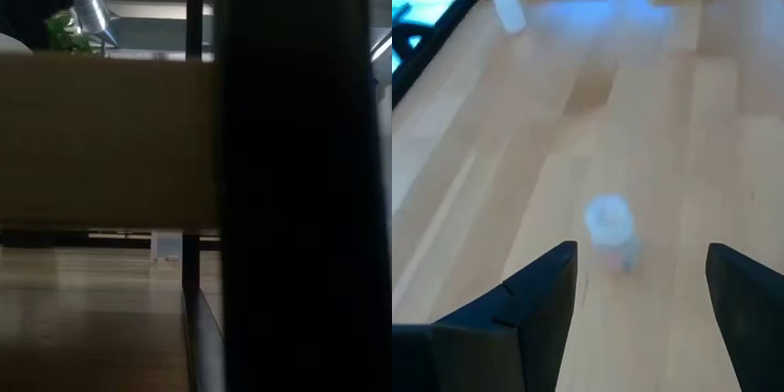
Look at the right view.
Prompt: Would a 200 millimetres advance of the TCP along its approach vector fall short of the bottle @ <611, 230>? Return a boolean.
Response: false

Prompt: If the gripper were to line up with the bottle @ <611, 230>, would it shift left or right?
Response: left

